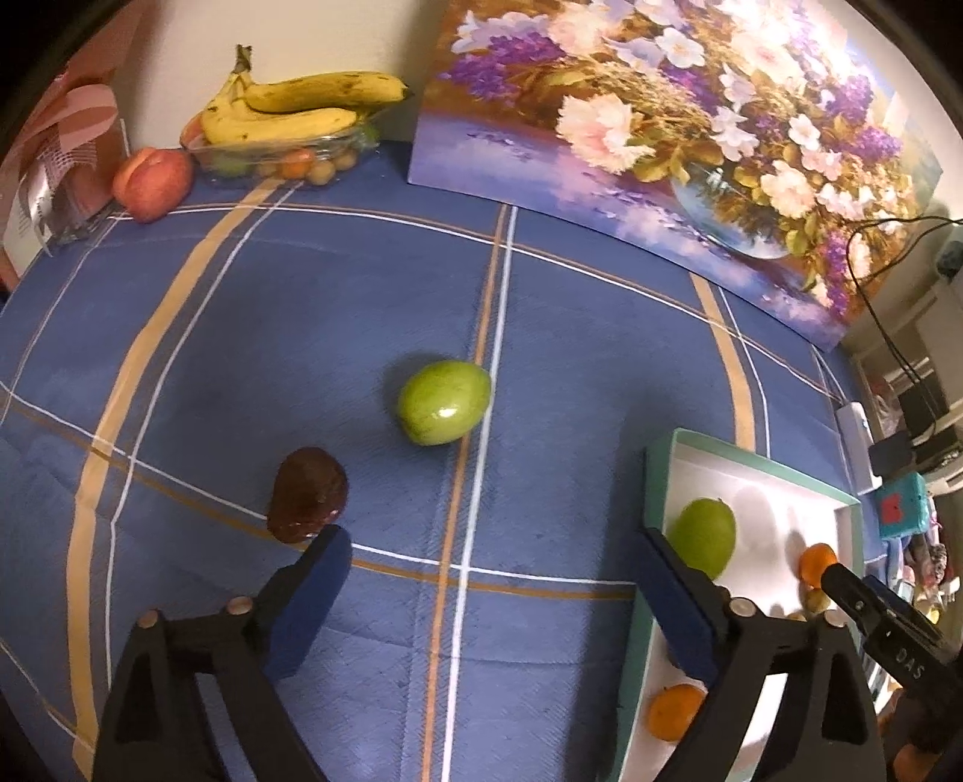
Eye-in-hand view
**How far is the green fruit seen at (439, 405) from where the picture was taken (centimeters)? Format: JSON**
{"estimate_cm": 16.3}

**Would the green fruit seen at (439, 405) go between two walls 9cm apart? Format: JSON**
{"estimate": true}

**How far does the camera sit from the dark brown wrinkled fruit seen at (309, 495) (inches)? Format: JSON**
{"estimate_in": 5.5}

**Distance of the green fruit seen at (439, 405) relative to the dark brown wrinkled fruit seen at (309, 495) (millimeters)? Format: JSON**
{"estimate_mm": 69}

